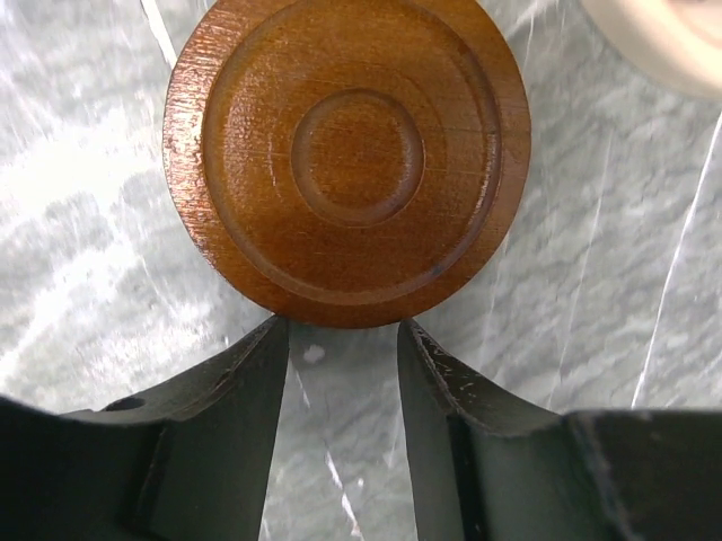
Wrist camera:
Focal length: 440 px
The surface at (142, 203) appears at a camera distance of 5.3 inches.
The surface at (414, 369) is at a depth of 4.0 inches.
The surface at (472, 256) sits 5.5 inches from the camera.
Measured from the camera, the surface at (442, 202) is 5.3 inches away.
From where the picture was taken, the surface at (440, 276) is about 5.4 inches away.
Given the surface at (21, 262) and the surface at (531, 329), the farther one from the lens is the surface at (531, 329).
